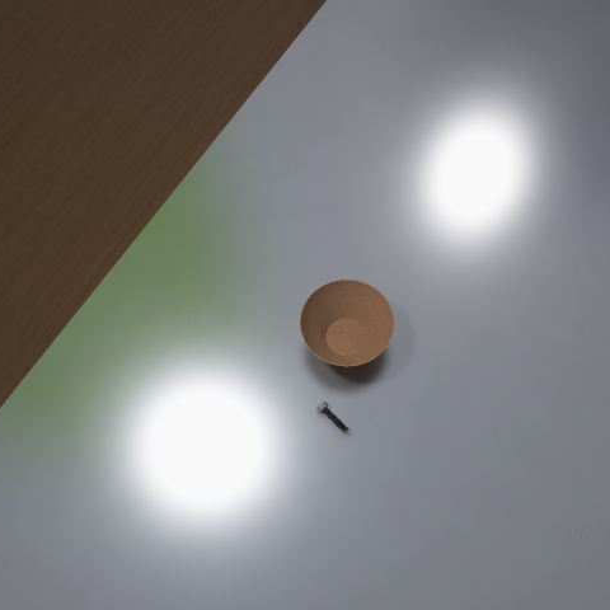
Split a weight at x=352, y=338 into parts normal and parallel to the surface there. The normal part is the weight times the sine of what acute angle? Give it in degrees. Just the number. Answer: 90
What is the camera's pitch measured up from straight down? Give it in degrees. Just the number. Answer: 25
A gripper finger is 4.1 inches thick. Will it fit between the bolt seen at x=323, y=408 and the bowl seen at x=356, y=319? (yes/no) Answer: no
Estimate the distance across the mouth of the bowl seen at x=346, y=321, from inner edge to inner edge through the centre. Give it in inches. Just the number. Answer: 5.1
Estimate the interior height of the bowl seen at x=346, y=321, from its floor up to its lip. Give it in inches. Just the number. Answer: 2.3
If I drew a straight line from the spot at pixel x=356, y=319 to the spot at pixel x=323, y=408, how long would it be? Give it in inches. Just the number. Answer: 5.8
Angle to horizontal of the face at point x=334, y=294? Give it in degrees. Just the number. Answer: 61
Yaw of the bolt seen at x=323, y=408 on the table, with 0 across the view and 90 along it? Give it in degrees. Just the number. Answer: 46
